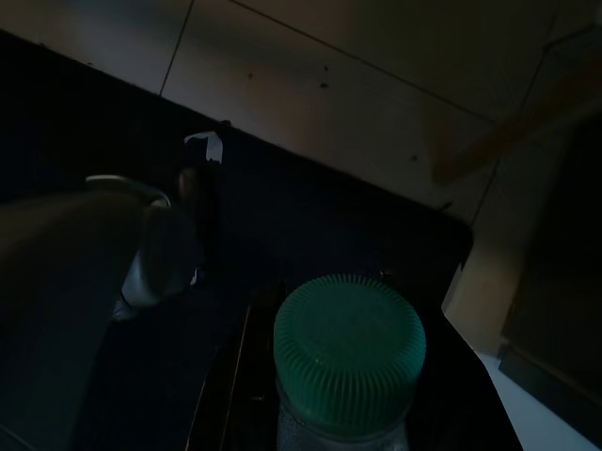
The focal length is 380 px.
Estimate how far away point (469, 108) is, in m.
0.627
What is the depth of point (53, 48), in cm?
57.8
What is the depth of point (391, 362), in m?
0.061
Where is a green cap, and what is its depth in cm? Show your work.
Location: (348, 353)
Edge pixels: (321, 432), (368, 279)
Span in pixels = √((368 − 321)² + (432 − 279)²) = 160 px
Real span ≈ 2.8 cm
Depth = focal length × real span ÷ span in pixels = 380 × 2.8 ÷ 160 = 6.7 cm
